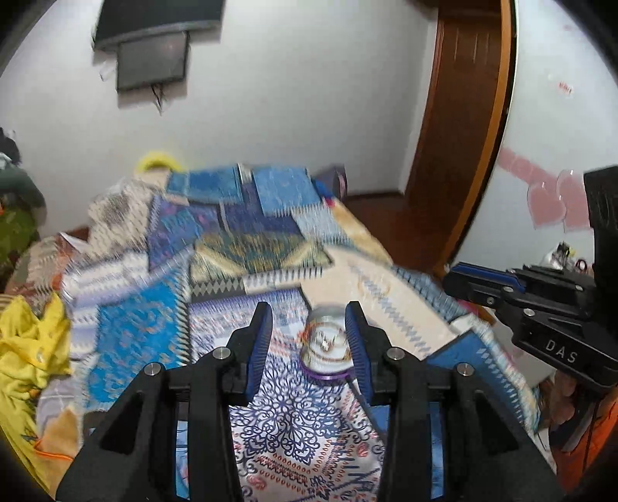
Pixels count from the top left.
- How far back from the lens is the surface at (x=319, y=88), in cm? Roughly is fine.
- about 129 cm
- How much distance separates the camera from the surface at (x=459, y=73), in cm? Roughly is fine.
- about 121 cm
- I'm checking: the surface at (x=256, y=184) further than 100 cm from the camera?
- nope
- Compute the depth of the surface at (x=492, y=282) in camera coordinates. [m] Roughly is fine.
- about 0.11 m
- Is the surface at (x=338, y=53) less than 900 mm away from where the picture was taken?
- nope
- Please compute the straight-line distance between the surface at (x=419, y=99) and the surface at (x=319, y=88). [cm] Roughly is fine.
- about 103 cm
